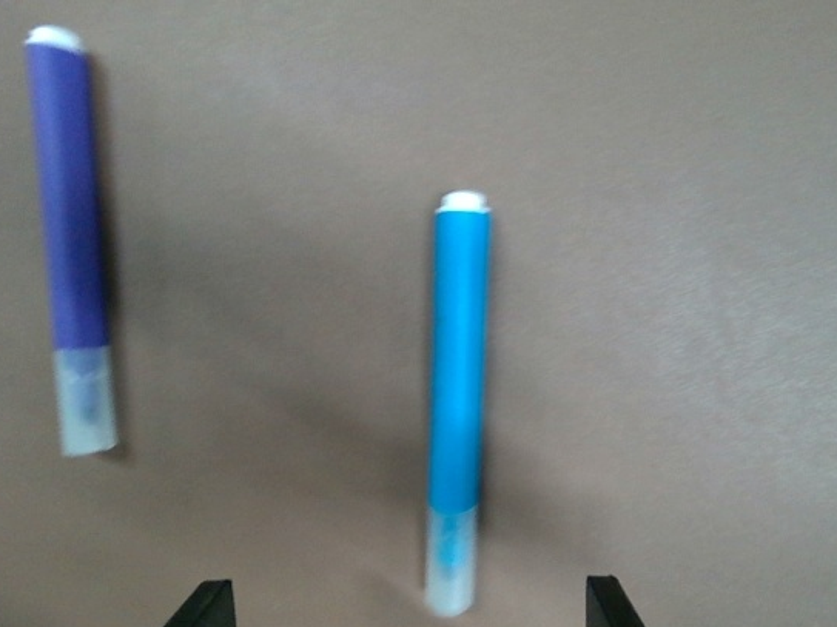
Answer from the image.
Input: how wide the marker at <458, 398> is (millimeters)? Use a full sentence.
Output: For the marker at <458, 398>, the width is 17 millimeters.
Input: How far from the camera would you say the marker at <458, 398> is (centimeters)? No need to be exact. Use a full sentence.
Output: The marker at <458, 398> sits 18 centimeters from the camera.
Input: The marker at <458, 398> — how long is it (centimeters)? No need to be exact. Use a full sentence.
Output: The maximum extent of the marker at <458, 398> is roughly 13 centimeters.
